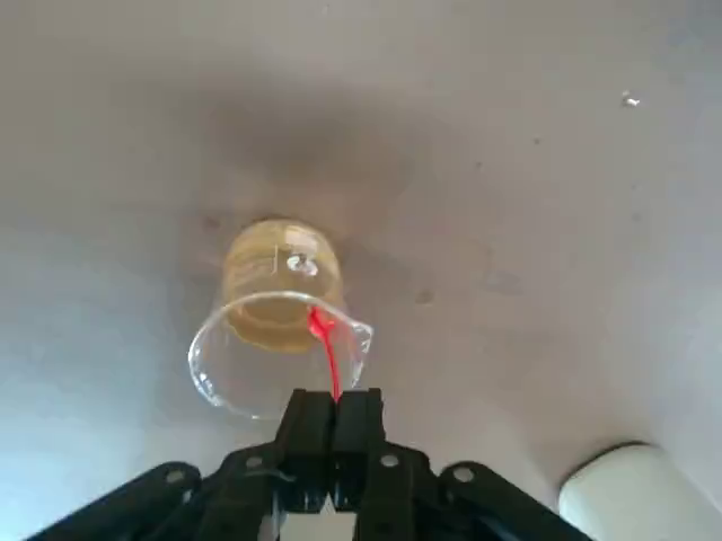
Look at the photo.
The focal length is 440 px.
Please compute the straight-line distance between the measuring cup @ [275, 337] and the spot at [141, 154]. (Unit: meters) 0.126
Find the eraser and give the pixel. not in frame
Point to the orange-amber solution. [275, 284]
